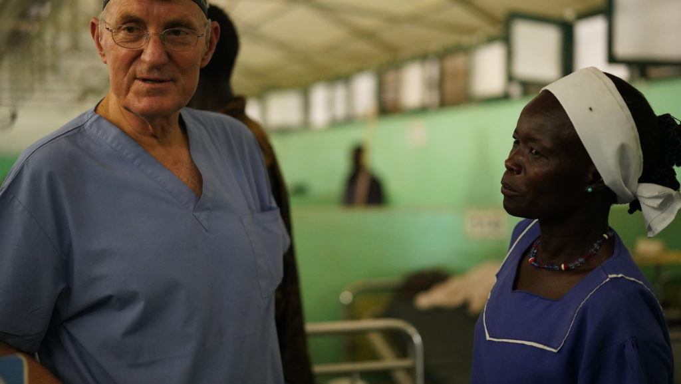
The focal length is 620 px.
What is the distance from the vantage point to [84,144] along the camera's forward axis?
41.9 inches

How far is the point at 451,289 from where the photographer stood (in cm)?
448

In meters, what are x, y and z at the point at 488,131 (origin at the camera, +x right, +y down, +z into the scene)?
(1.23, -0.50, 5.18)

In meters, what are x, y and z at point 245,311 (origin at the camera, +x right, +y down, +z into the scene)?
(-0.17, 0.22, 1.15)

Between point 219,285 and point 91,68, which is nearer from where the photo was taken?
point 219,285

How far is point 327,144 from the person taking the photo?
311 inches

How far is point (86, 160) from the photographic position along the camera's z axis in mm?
1051

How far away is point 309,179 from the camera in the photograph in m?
8.42

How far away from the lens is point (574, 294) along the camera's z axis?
964 mm

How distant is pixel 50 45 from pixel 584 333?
5.44 meters

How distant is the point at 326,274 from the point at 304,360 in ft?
10.2

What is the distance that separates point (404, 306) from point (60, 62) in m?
3.91

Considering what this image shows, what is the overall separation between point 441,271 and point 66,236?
159 inches

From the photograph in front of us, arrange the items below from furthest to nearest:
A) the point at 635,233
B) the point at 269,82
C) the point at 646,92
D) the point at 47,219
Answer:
the point at 269,82 > the point at 635,233 > the point at 646,92 > the point at 47,219

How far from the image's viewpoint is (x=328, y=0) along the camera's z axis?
6.16 meters

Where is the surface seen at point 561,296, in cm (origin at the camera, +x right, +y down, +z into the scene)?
(35, 17, 100)

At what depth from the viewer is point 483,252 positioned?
189 inches

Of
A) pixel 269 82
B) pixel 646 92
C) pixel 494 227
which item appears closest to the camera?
pixel 646 92

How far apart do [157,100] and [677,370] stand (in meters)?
1.80

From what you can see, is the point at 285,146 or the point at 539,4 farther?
the point at 285,146

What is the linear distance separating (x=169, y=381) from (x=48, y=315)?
0.23 metres

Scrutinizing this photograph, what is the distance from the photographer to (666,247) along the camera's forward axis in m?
3.90

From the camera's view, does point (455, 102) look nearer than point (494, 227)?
No
